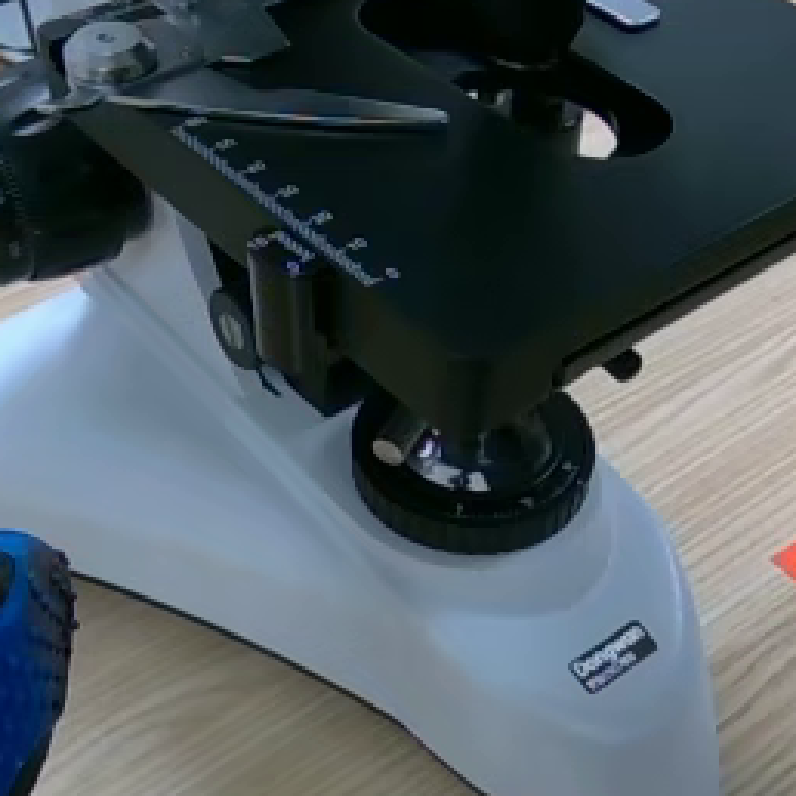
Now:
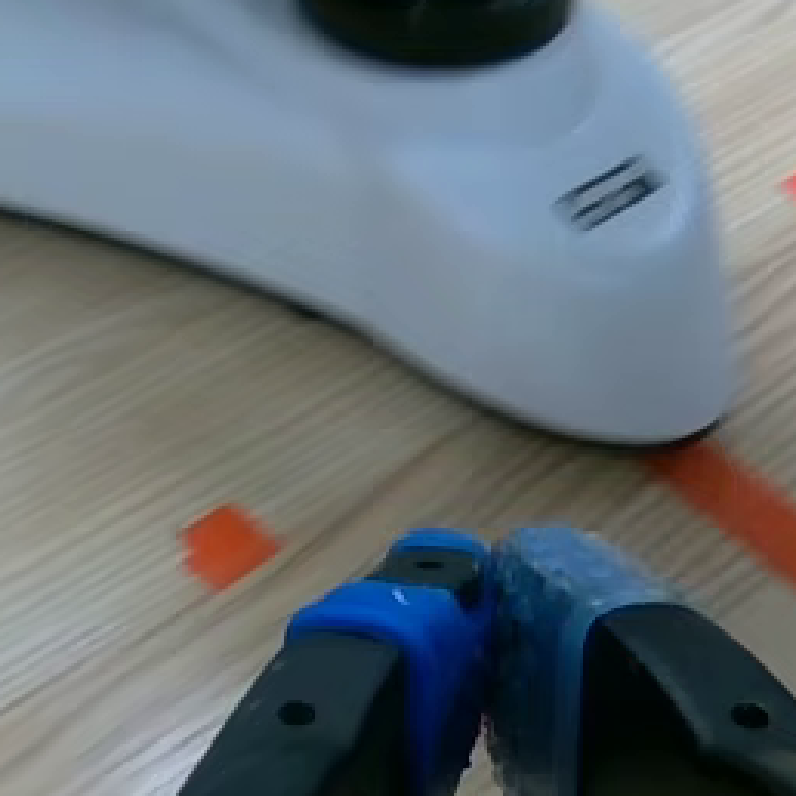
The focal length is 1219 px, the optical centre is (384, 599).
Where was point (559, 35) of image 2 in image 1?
[575, 517]
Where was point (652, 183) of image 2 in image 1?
[648, 647]
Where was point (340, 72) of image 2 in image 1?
[387, 545]
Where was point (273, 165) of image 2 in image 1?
[330, 605]
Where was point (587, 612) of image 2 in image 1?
on the gripper
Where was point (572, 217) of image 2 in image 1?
[580, 679]
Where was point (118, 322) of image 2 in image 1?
[191, 689]
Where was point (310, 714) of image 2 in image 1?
on the gripper
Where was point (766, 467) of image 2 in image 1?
out of view
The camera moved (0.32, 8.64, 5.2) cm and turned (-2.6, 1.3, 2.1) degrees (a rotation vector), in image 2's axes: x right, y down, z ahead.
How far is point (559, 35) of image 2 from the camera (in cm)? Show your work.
In image 1: (575, 517)
Lens distortion: small
With the camera's turn undone = (575, 517) rotated by (2.6, -1.3, -2.1) degrees = (543, 455)
Shift in y = 455 − 35 = 420 px
Pixels from centre = 455 − 599 = -144 px
Depth = (focal length × move down − pixels from centre × move ahead) / shift = (1219 × 8.64 − (-144) × 5.2) / 420 = (10532.16 − (-748.8)) / 420 = 11280.96 / 420 = 26.9 cm
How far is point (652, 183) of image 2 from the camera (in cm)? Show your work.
In image 1: (648, 647)
Lens distortion: small
With the camera's turn undone = (648, 647) rotated by (2.6, -1.3, -2.1) degrees = (620, 582)
Shift in y = 582 − 183 = 399 px
Pixels from centre = 582 − 599 = -17 px
Depth = (focal length × move down − pixels from centre × move ahead) / shift = (1219 × 8.64 − (-17) × 5.2) / 399 = (10532.16 − (-88.4)) / 399 = 10620.56 / 399 = 26.6 cm
